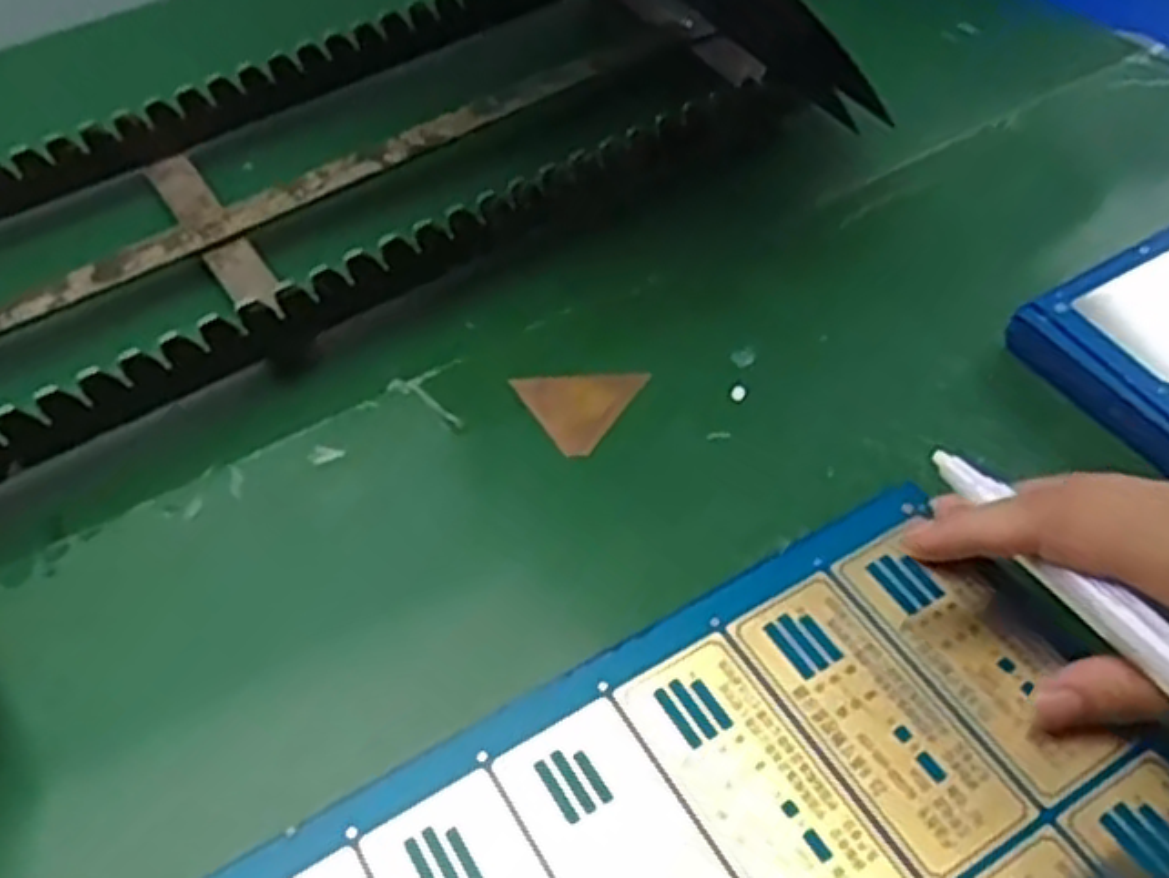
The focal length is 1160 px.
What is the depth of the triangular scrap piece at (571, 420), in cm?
45.2
